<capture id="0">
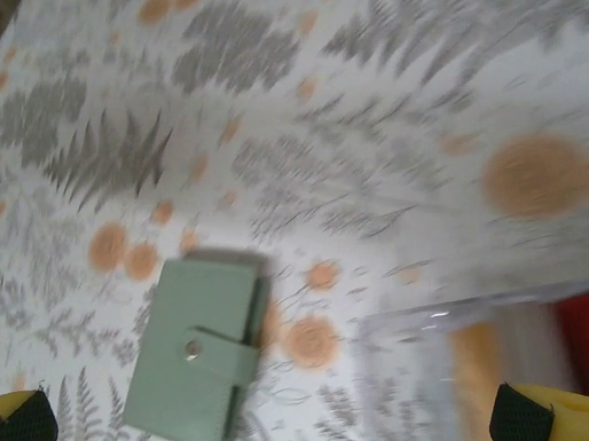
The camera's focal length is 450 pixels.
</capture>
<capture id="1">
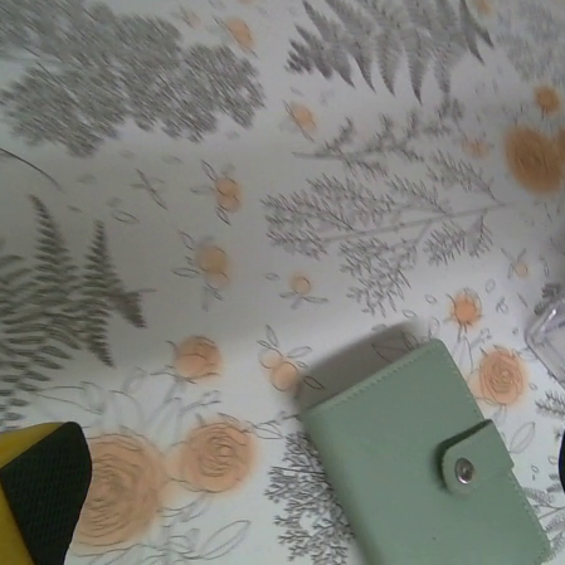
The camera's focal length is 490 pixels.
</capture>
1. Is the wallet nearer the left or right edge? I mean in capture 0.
Left
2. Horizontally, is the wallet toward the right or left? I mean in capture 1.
Right
